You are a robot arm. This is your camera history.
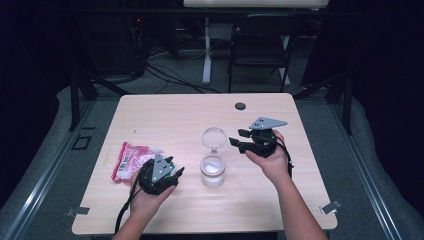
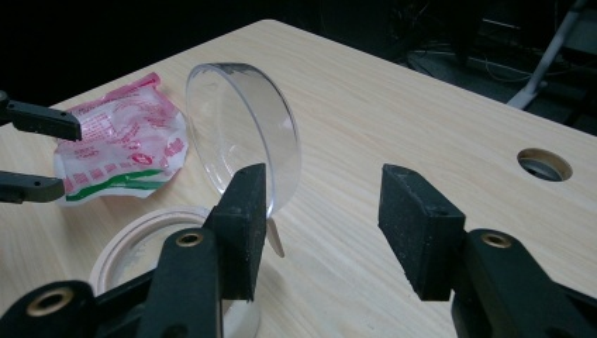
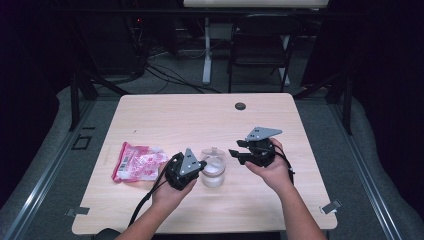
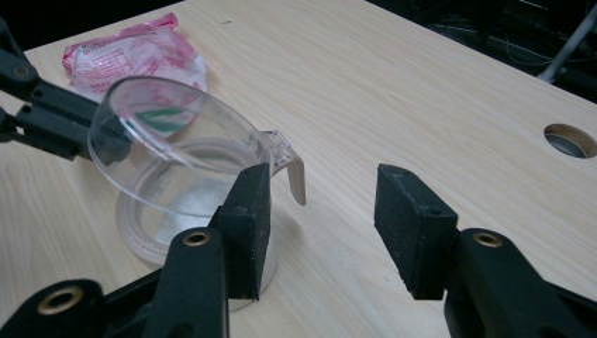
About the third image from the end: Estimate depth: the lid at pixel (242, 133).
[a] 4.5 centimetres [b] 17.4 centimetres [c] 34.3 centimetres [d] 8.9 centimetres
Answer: [b] 17.4 centimetres
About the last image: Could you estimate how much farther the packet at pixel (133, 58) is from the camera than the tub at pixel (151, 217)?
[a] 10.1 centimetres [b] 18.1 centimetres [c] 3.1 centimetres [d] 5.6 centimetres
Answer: [b] 18.1 centimetres
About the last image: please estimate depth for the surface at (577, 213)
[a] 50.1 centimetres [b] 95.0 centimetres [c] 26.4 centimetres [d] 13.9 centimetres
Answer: [c] 26.4 centimetres
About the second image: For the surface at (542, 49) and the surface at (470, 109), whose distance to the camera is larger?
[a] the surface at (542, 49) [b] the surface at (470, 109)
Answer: [a] the surface at (542, 49)
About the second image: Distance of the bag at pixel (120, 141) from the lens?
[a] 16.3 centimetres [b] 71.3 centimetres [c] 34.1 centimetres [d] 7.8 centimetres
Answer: [c] 34.1 centimetres
